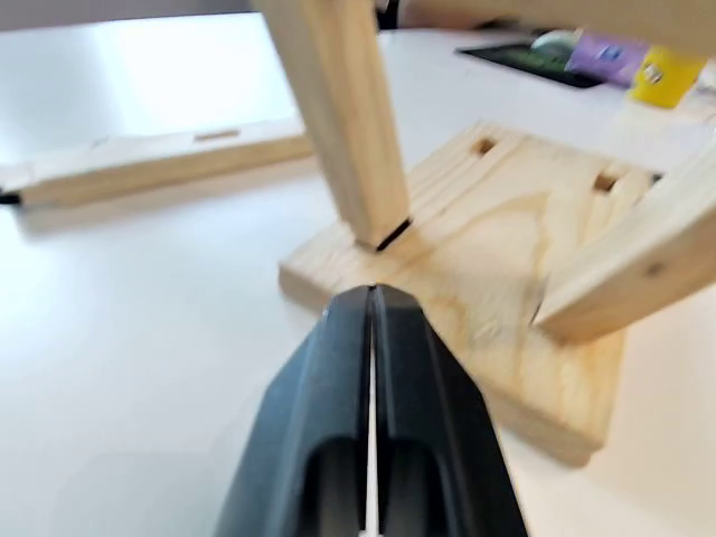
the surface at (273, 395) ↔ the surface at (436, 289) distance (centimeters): 10.8
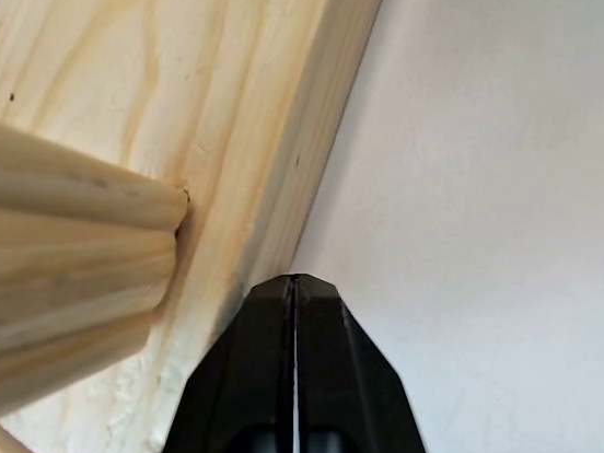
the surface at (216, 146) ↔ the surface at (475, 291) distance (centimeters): 8.7
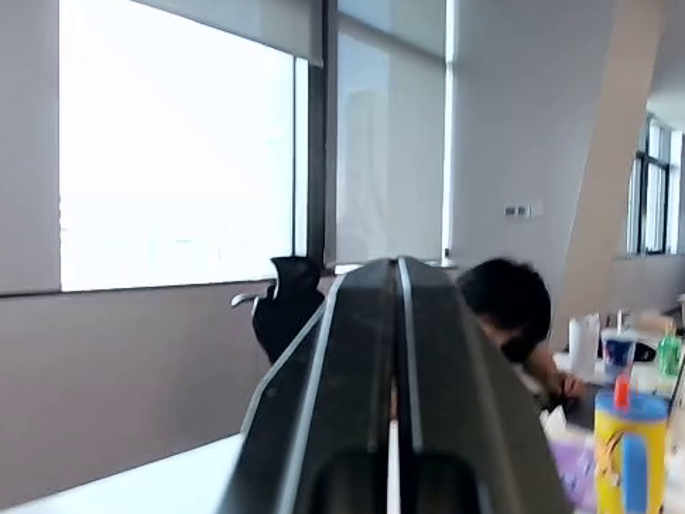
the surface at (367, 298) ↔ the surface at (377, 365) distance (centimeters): 1.4
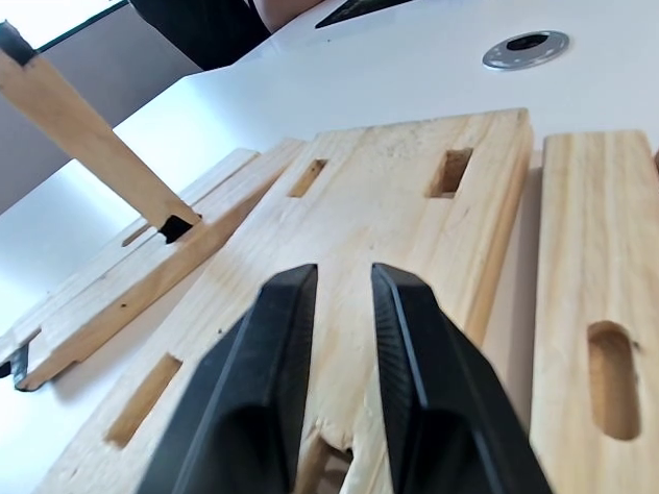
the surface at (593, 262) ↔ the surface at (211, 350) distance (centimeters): 11.4
